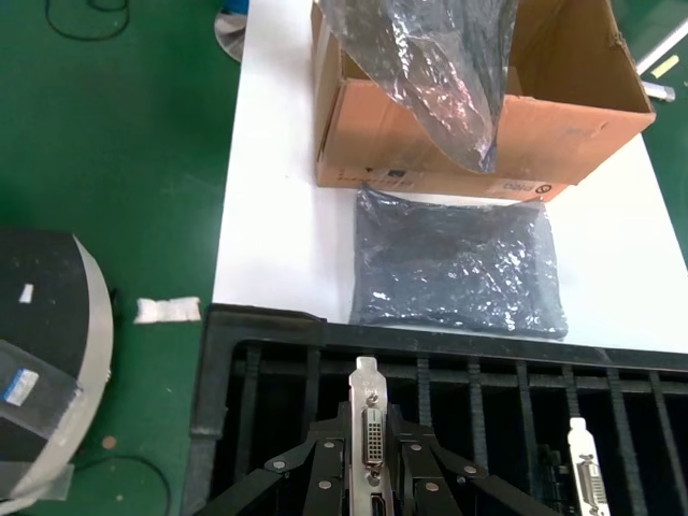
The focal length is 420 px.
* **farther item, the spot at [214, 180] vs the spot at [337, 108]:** the spot at [214, 180]
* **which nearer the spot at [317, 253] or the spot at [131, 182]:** the spot at [317, 253]
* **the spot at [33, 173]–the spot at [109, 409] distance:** 639 mm
